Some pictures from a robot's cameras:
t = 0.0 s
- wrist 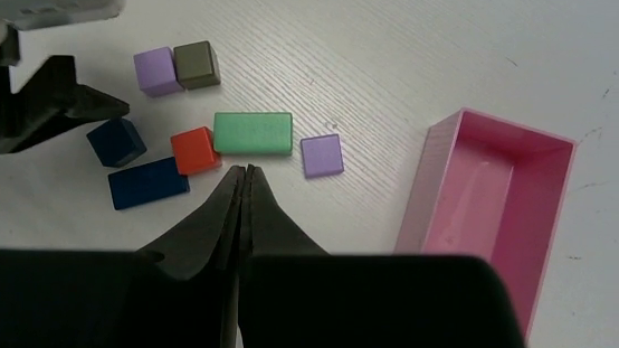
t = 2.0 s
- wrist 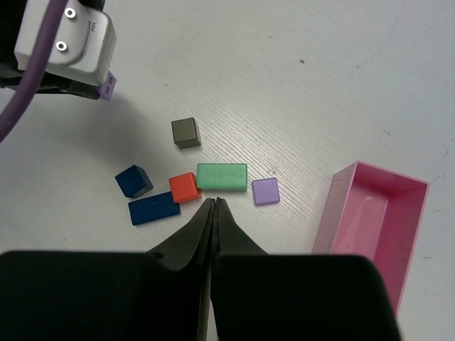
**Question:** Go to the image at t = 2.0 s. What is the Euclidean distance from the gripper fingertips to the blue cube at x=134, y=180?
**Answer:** 0.212 m in a straight line.

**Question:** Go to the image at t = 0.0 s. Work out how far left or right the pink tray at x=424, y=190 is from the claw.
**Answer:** My estimate is 0.118 m to the right.

